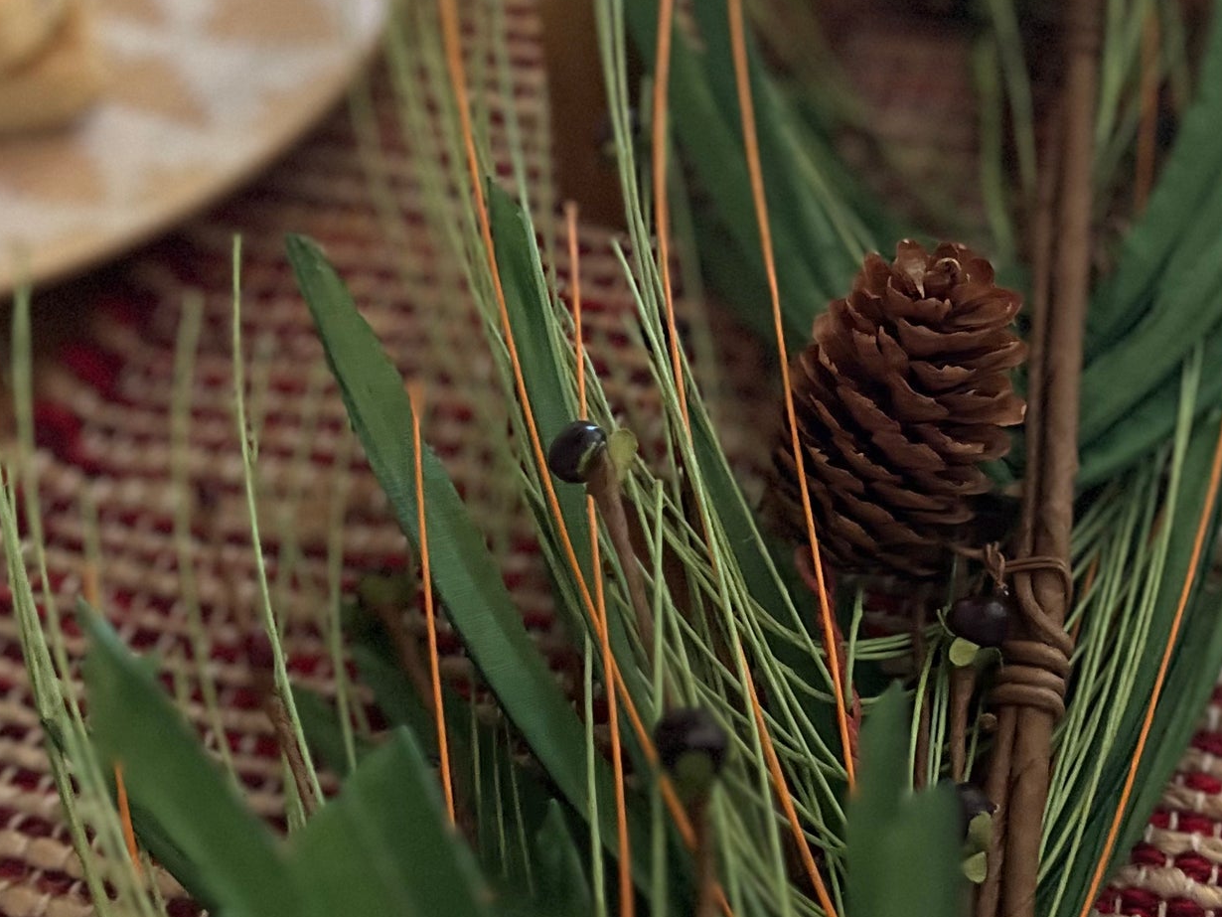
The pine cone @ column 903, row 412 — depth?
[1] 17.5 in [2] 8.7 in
1
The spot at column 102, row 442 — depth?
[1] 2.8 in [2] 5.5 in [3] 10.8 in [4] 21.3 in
4
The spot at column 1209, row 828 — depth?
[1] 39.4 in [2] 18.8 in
2
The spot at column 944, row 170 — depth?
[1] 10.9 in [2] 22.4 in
2
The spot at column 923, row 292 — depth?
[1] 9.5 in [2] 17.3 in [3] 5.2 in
2
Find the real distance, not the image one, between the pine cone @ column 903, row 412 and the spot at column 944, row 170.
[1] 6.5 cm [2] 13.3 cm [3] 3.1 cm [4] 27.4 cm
2
